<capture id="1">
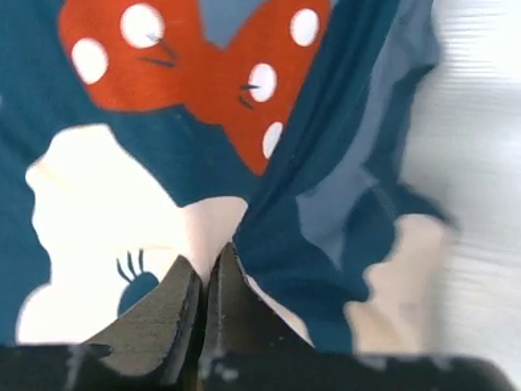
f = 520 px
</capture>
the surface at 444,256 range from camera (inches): 12.1
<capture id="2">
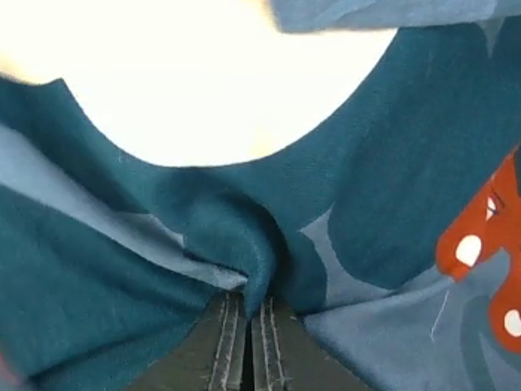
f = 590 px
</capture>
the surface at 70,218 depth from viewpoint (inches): 6.4
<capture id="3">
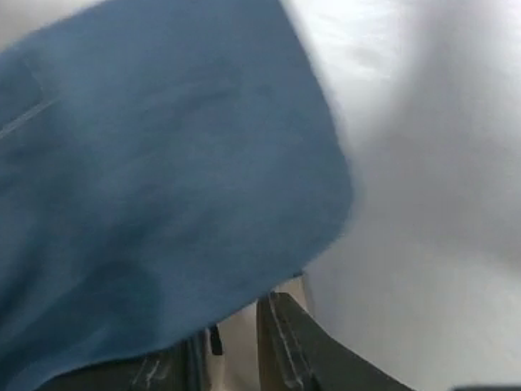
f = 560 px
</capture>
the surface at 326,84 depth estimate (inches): 7.1
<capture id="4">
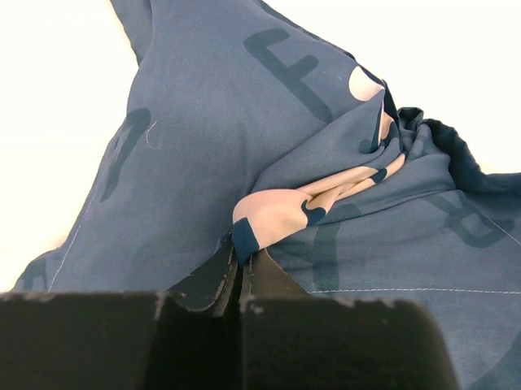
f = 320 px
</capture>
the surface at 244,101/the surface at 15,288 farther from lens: surface at 15,288
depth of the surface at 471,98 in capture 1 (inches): 11.5
